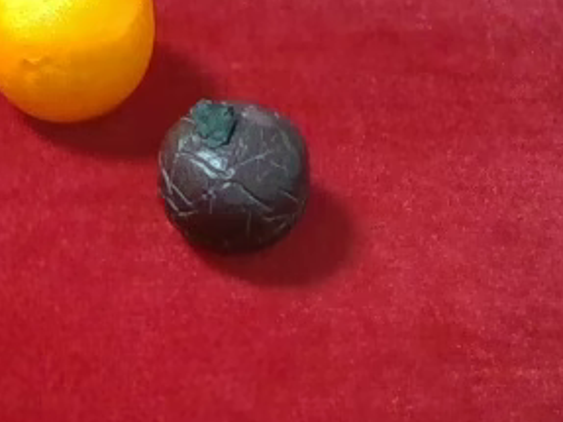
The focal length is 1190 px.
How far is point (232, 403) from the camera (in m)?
0.43
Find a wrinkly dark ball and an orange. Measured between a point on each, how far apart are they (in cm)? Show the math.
Wrinkly dark ball: at (232, 158), depth ≈ 43.8 cm
Orange: at (67, 24), depth ≈ 46.2 cm
Gap in the image plane ≈ 8.1 cm
Depth gap = 46.2 - 43.8 = 2.4 cm
Distance = √(gap in the image plane² + depth gap²) = √(8.1² + 2.4²) = 8.4 cm
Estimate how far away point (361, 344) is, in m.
0.45
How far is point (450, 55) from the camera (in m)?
0.56
